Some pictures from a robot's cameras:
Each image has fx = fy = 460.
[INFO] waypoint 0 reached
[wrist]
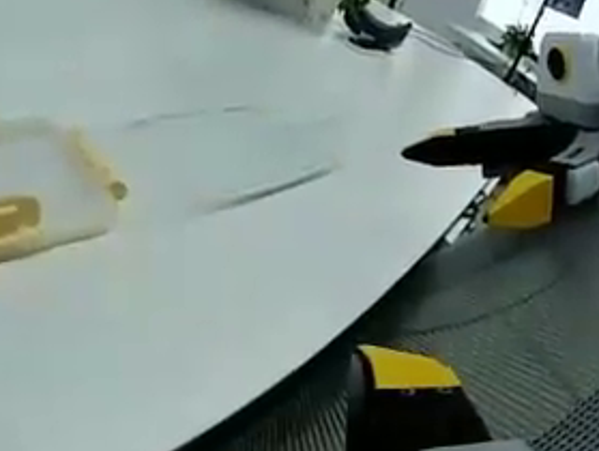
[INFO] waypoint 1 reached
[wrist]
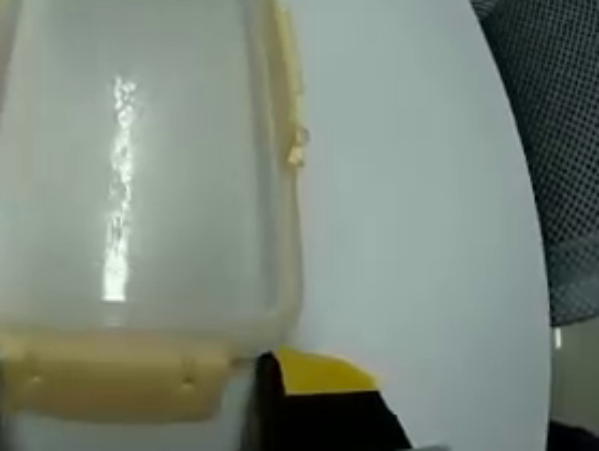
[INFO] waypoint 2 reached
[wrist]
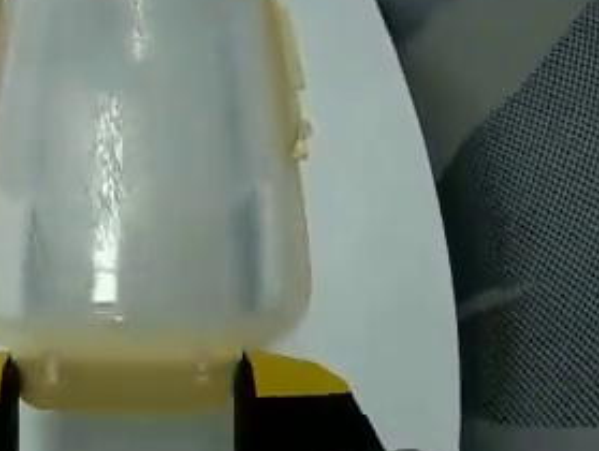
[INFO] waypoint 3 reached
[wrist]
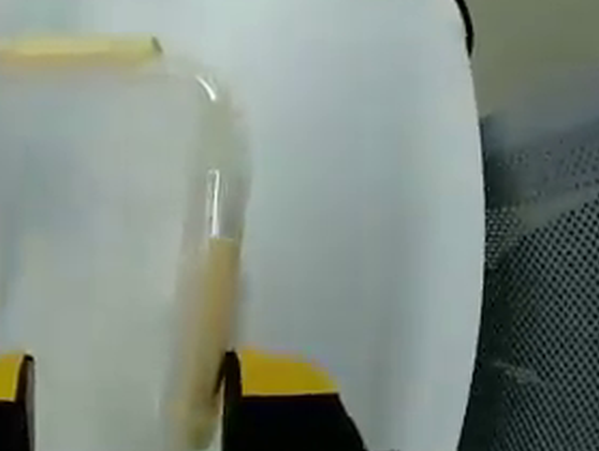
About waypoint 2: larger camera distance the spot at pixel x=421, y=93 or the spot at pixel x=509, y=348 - the spot at pixel x=421, y=93
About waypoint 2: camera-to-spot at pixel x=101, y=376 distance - 0.107 m
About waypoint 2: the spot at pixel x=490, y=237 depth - 0.281 m
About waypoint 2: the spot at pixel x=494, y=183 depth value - 0.281 m
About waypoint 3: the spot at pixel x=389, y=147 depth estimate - 0.208 m
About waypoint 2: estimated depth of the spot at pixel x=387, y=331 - 0.234 m
